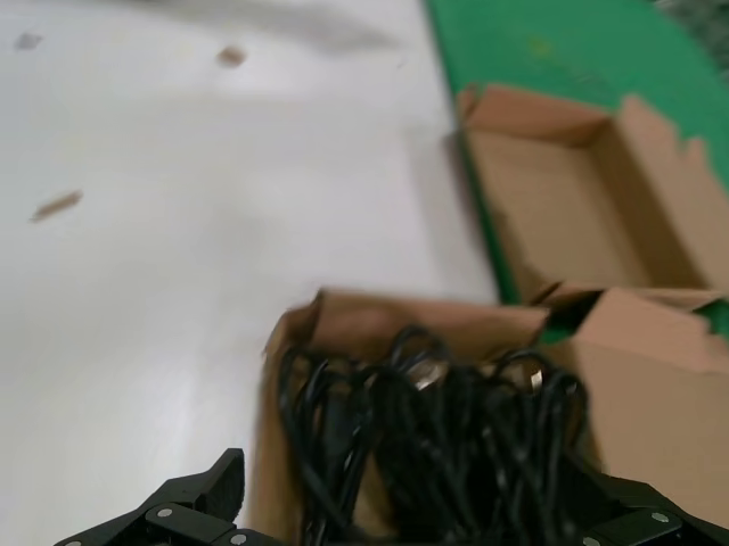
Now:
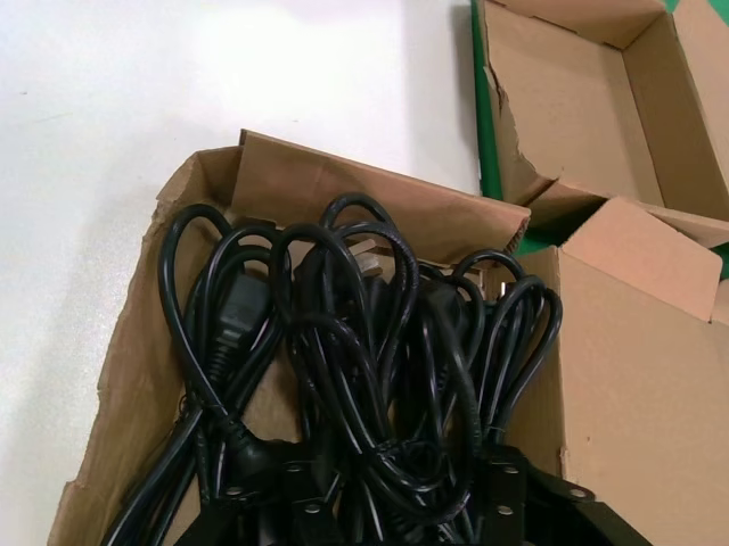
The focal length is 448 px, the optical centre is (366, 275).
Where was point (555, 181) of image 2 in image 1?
[561, 283]
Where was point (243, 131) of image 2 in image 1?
[321, 289]
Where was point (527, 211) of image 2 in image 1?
[545, 311]
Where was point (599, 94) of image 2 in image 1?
[575, 189]
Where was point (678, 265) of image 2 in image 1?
[672, 332]
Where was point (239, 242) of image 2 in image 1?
[323, 372]
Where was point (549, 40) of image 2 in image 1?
[525, 150]
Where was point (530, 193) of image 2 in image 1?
[542, 292]
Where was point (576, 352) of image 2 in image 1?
[607, 424]
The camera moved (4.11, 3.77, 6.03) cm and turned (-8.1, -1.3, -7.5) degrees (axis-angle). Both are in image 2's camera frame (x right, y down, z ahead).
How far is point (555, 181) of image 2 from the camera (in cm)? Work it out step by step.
In image 1: (561, 283)
Lens distortion: small
With the camera's turn undone = (561, 283) rotated by (8.1, 1.3, 7.5) degrees = (575, 246)
Disparity in y = 246 - 181 = 65 px
Pixels from centre = 246 - 275 = -29 px
Depth = (focal length * move down - pixels from centre * move ahead) / disparity = (448 * 3.77 - (-29) * 6.03) / 65 = (1688.96 - (-174.87)) / 65 = 1863.83 / 65 = 28.7 cm
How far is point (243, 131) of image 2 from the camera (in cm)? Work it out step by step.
In image 1: (321, 289)
Lens distortion: small
With the camera's turn undone = (321, 289) rotated by (8.1, 1.3, 7.5) degrees = (334, 220)
Disparity in x = 334 - 243 = 91 px
Pixels from centre = 334 - 366 = -32 px
Depth = (focal length * move right - pixels from centre * move ahead) / disparity = (448 * 4.11 - (-32) * 6.03) / 91 = (1841.28 - (-192.96)) / 91 = 2034.24 / 91 = 22.4 cm
